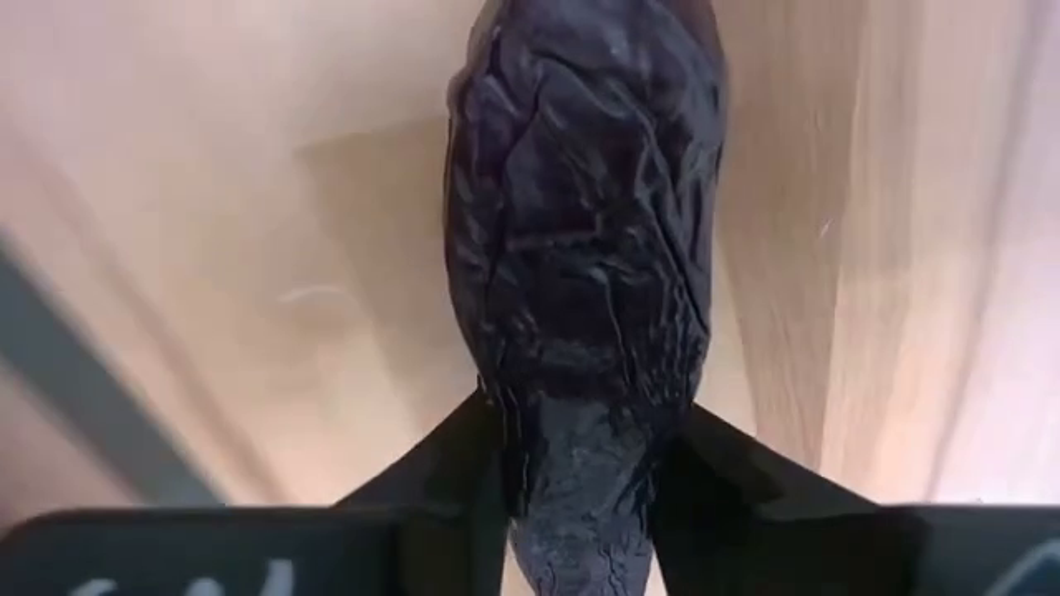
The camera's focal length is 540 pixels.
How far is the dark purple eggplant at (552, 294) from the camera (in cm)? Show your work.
Actual span ≈ 3.6 cm
Endpoints: (451, 291), (710, 301)
Span in pixels = √((710 − 451)² + (301 − 291)²) = 259 px
Depth = focal length × actual span ÷ span in pixels = 540 × 3.6 ÷ 259 = 7.5 cm
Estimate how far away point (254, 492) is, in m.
0.145
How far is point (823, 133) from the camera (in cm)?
8.9
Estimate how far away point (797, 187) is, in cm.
9.4
